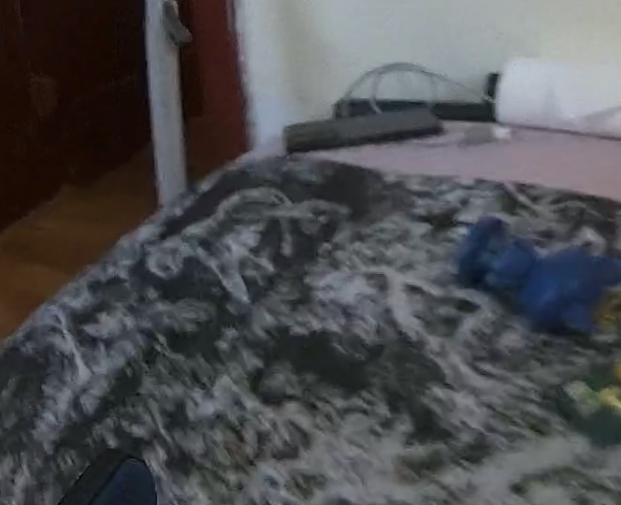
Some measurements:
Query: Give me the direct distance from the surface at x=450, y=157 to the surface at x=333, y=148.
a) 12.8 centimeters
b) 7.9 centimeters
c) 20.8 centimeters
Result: a) 12.8 centimeters
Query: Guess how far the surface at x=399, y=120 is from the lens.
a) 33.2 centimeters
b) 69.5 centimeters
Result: b) 69.5 centimeters
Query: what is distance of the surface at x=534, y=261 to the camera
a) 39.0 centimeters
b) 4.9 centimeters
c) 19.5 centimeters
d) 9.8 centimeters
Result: a) 39.0 centimeters
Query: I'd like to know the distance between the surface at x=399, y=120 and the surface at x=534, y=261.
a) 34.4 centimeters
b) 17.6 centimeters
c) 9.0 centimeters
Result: a) 34.4 centimeters
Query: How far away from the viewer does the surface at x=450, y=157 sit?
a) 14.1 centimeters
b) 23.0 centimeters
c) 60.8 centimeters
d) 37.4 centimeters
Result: c) 60.8 centimeters
